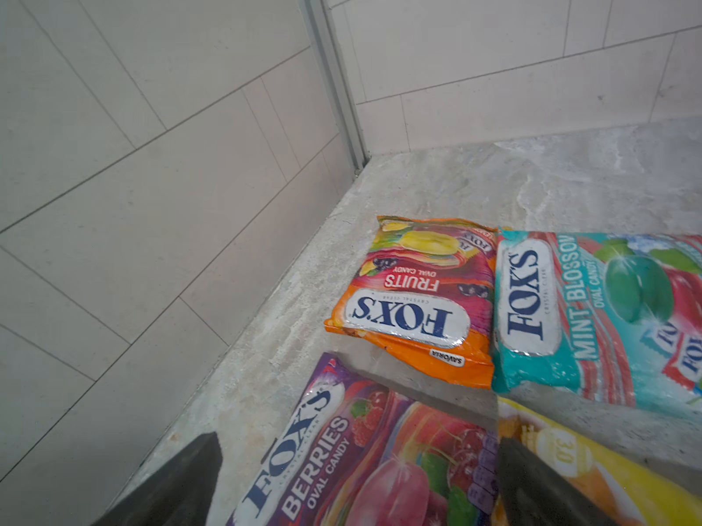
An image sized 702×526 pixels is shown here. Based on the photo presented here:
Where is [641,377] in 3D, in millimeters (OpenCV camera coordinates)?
(148, 55, 143)

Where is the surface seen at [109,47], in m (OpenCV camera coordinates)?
(-0.205, -0.172, 0.266)

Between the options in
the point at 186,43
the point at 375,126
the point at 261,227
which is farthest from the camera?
the point at 375,126

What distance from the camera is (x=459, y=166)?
1.312ft

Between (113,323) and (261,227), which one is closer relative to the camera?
(113,323)

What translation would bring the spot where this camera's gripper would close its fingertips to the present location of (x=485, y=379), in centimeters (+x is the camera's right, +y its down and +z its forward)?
(8.0, 1.0, 8.1)

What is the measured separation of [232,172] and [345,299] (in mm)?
223

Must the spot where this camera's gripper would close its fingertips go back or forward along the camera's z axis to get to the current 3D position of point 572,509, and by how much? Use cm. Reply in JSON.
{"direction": "back", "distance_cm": 3.2}

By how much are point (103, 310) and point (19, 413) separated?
0.289 feet

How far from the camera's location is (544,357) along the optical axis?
6.40 inches

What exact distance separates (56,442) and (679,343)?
1.451 ft

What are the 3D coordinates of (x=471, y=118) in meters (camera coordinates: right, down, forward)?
(0.182, -0.202, 0.448)

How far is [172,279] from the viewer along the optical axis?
1.035 ft

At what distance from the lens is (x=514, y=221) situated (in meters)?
0.291

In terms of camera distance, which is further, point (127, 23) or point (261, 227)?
point (261, 227)

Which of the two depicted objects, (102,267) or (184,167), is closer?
(102,267)

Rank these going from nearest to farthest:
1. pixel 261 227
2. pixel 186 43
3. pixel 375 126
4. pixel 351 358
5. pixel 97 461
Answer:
1. pixel 351 358
2. pixel 97 461
3. pixel 186 43
4. pixel 261 227
5. pixel 375 126

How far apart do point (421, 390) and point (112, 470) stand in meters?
0.309

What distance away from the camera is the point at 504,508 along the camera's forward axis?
82mm

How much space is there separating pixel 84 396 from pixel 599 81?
24.78 inches

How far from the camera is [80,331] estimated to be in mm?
257

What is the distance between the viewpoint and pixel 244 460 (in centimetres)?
21.1

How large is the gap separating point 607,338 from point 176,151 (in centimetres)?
38.3

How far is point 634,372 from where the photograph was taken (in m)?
0.144

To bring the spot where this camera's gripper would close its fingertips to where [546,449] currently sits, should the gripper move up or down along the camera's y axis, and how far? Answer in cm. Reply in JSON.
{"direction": "down", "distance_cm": 2.2}

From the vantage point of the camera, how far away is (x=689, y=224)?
0.225 m

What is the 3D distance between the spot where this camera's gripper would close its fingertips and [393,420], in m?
0.086
